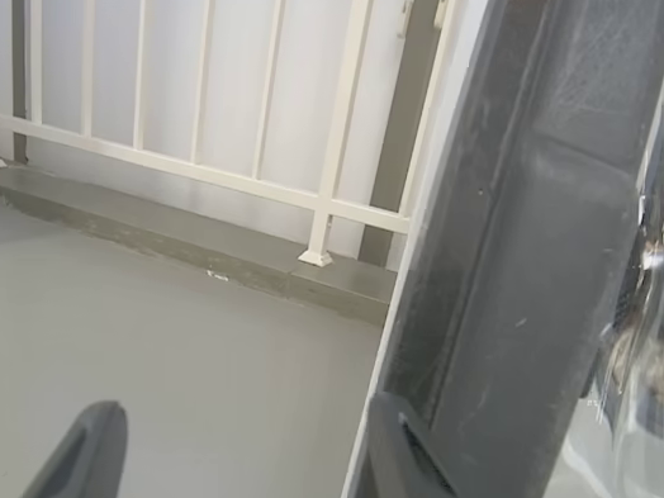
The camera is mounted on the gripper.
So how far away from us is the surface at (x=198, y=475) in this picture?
780 mm from the camera.

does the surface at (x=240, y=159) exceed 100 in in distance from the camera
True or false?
false

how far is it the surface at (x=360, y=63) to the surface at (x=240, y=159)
The distance is about 330 mm.

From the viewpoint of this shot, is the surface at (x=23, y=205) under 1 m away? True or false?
false

